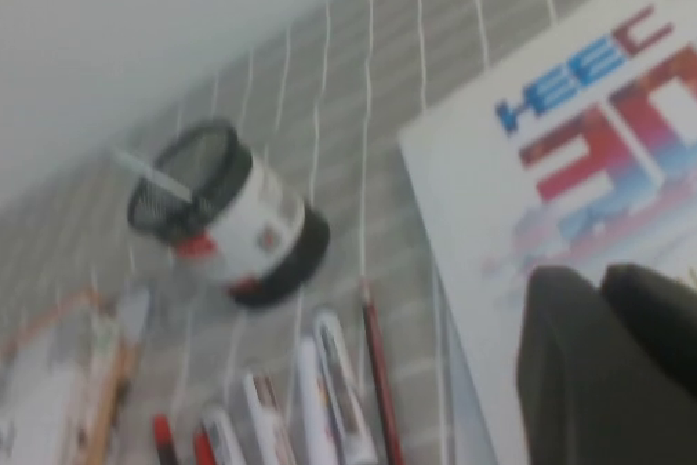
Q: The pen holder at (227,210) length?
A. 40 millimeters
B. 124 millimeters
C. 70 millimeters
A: B
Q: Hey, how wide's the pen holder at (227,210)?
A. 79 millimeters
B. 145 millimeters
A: A
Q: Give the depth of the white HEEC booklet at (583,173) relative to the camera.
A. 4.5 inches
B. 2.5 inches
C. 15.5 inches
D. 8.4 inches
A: C
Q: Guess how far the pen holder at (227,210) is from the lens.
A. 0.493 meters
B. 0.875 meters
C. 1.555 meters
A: A
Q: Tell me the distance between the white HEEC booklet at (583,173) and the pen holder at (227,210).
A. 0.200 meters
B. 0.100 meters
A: A
